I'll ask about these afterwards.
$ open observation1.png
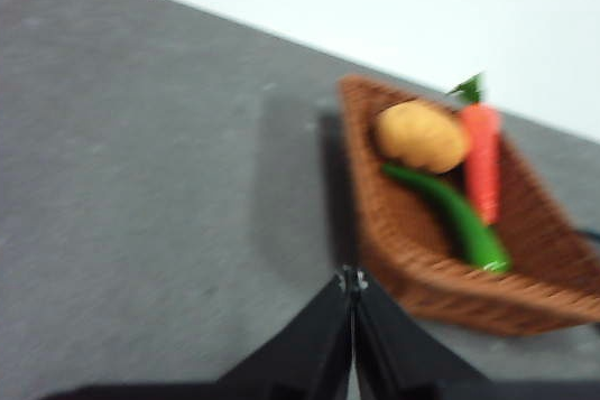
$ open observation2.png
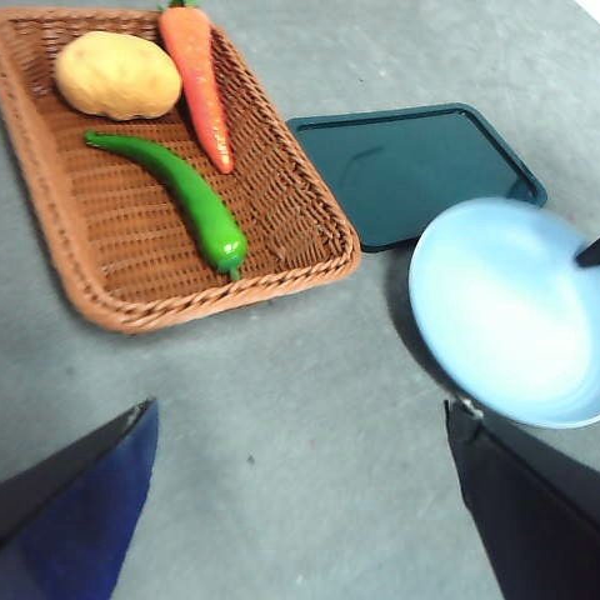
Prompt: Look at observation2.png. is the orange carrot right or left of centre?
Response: left

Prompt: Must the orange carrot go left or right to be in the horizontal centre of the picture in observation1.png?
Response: left

